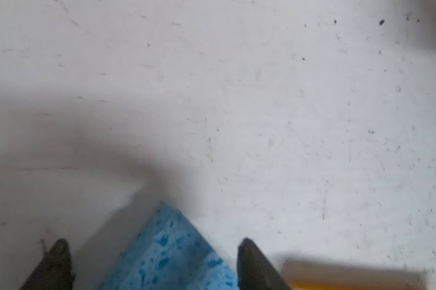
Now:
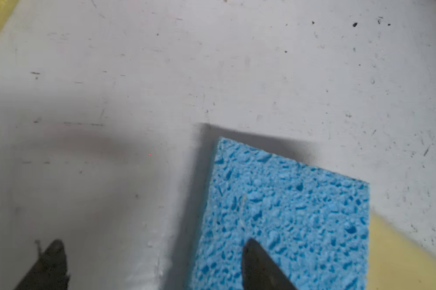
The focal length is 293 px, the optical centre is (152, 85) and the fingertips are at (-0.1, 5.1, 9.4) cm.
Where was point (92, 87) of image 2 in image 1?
[62, 119]
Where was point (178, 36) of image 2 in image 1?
[174, 46]
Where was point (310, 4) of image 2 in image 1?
[332, 0]
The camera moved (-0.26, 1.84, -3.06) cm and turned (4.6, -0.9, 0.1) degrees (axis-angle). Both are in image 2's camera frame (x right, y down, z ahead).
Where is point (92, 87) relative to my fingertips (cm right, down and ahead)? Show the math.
Same point in image 1: (62, 119)
Lens distortion: small
With the camera's turn undone = (62, 119) rotated by (-4.6, 0.9, -0.1) degrees = (66, 143)
Shift in y = 143 - 87 = 56 px
Pixels from centre = 143 - 85 = 58 px
Depth = (focal length * move down - pixels from centre * move ahead) / shift = (293 * 1.84 - 58 * (-3.06)) / 56 = (539.12 - (-177.48)) / 56 = 716.6 / 56 = 12.8 cm
Right of the camera = (x - centre x) * depth / focal length = (92 - 152) * 12.8 / 293 = -2.6 cm
Down from the camera = (y - centre y) * depth / focal length = (87 - 85) * 12.8 / 293 = 0.1 cm
Offset = (right, down, depth) - fingertips = (-2.6, 0.1, 12.8) - (-0.1, 5.1, 9.4) = (-2.5, -5.0, 3.4) cm
Would the fingertips close on that exact spot? no
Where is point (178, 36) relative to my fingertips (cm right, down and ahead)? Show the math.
Same point in image 1: (174, 46)
Lens distortion: small
With the camera's turn undone = (174, 46) rotated by (-4.6, 0.9, -0.1) degrees = (178, 70)
Shift in y = 70 - 36 = 34 px
Pixels from centre = 70 - 85 = -15 px
Depth = (focal length * move down - pixels from centre * move ahead) / shift = (293 * 1.84 - (-15) * (-3.06)) / 34 = (539.12 - 45.9) / 34 = 493.22 / 34 = 14.5 cm
Right of the camera = (x - centre x) * depth / focal length = (178 - 152) * 14.5 / 293 = 1.3 cm
Down from the camera = (y - centre y) * depth / focal length = (36 - 85) * 14.5 / 293 = -2.4 cm
Offset = (right, down, depth) - fingertips = (1.3, -2.4, 14.5) - (-0.1, 5.1, 9.4) = (1.4, -7.5, 5.1) cm
Would the fingertips close on that exact spot? no
